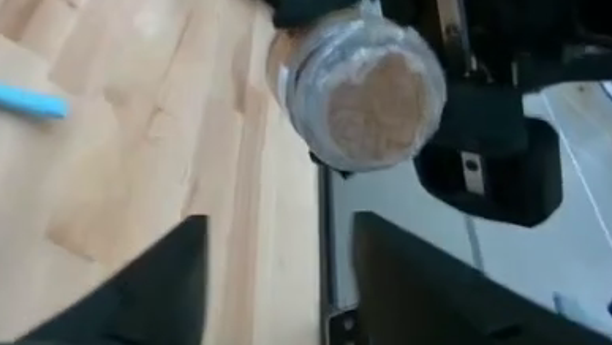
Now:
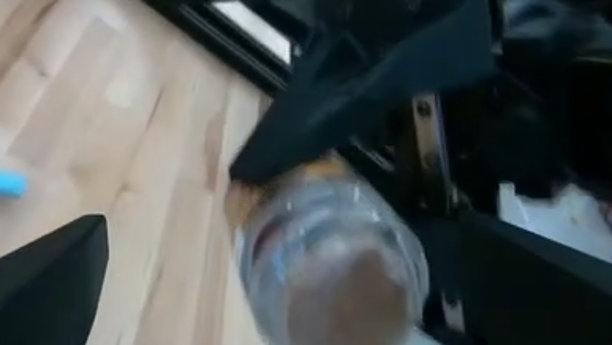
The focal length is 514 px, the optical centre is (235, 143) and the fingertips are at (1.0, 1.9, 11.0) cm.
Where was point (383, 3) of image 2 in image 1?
out of view
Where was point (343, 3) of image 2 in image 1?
out of view
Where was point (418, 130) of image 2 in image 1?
[438, 2]
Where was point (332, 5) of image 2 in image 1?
out of view
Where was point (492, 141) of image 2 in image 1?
[506, 5]
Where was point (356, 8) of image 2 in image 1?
out of view
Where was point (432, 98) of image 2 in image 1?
out of view
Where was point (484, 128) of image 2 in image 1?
out of view
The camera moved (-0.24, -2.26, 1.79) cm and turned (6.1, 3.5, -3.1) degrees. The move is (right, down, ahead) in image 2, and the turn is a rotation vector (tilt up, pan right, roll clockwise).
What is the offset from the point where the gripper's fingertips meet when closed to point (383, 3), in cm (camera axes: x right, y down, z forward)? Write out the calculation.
Same point in image 1: out of view, so can't triangulate
Depth ~ 15.0 cm
Right of the camera = (x - centre x) * depth / focal length = (383 - 235) * 15.0 / 514 = 4.3 cm
Down from the camera = (y - centre y) * depth / focal length = (3 - 143) * 15.0 / 514 = -4.1 cm
From the fingertips = (right, down, depth) - fingertips = (4.3, -4.1, 15.0) - (1.0, 1.9, 11.0) = (3.3, -6.0, 4.0) cm
Between the fingers? no
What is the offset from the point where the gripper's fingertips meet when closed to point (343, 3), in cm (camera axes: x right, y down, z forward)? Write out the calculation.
Same point in image 1: out of view, so can't triangulate
Depth ~ 16.1 cm
Right of the camera = (x - centre x) * depth / focal length = (343 - 235) * 16.1 / 514 = 3.4 cm
Down from the camera = (y - centre y) * depth / focal length = (3 - 143) * 16.1 / 514 = -4.4 cm
From the fingertips = (right, down, depth) - fingertips = (3.4, -4.4, 16.1) - (1.0, 1.9, 11.0) = (2.4, -6.3, 5.1) cm
Between the fingers? no
